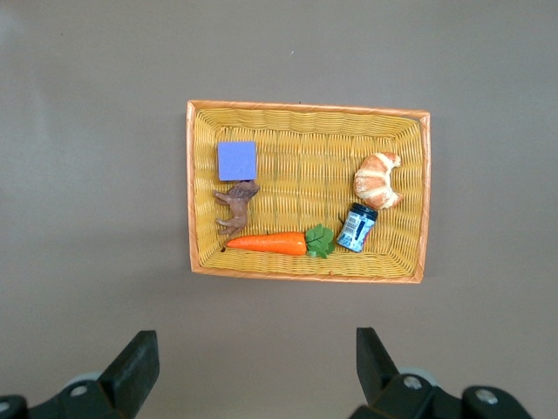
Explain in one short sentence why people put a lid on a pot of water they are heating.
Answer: A lid traps heat so the water boils sooner.
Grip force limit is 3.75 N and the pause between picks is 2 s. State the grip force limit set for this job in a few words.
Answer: 3.75 N
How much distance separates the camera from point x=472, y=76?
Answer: 59.1 cm
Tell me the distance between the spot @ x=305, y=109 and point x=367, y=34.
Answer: 19.7 cm
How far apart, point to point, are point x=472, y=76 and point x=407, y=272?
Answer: 36.5 cm
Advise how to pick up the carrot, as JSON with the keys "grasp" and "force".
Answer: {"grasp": "across the middle of the orange body", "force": "gentle"}
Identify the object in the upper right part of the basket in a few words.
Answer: a croissant
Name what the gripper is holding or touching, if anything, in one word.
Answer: Nothing
